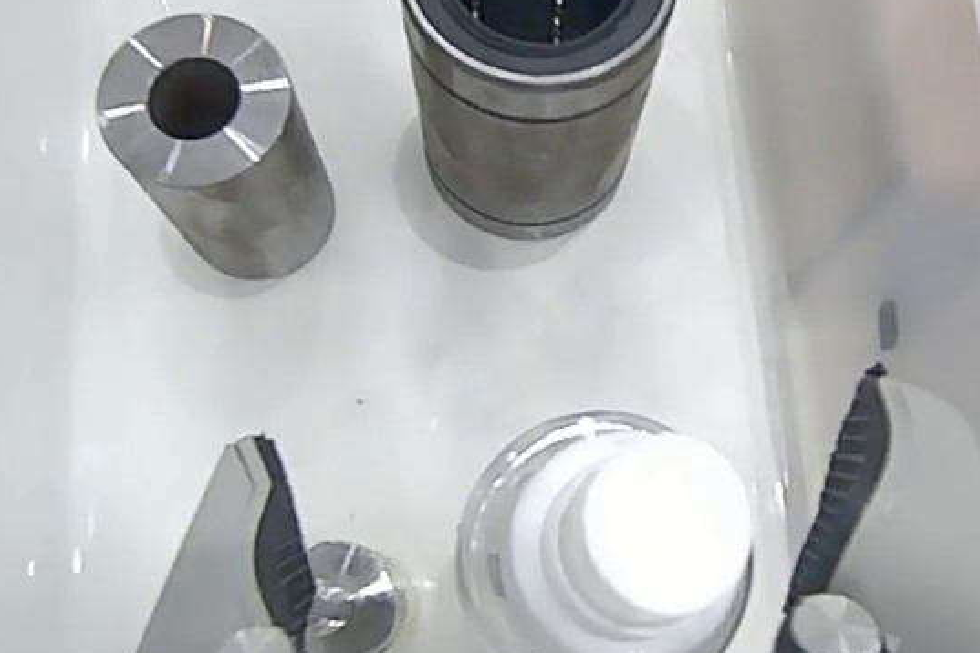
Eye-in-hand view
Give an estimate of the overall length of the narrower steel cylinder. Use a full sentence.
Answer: At full length, the narrower steel cylinder measures close to 5.8cm.
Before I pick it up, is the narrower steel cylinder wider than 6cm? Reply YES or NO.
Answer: NO
